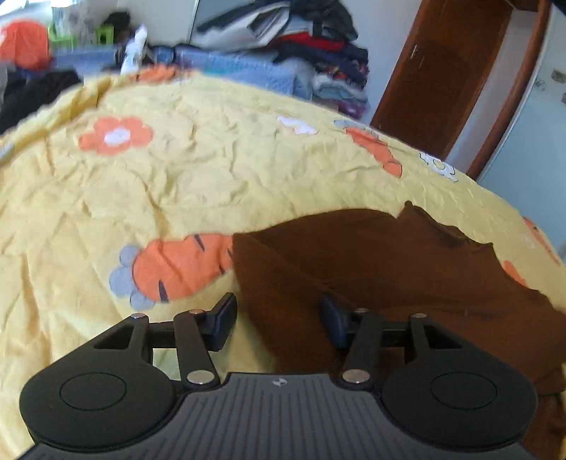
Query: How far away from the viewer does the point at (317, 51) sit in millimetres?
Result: 1408
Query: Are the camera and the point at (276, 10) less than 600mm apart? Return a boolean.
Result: False
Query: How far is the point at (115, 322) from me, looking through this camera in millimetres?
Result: 123
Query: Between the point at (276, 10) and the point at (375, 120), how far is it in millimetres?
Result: 1311
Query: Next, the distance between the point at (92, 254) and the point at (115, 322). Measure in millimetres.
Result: 54
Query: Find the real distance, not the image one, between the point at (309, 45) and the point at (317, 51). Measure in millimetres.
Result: 72
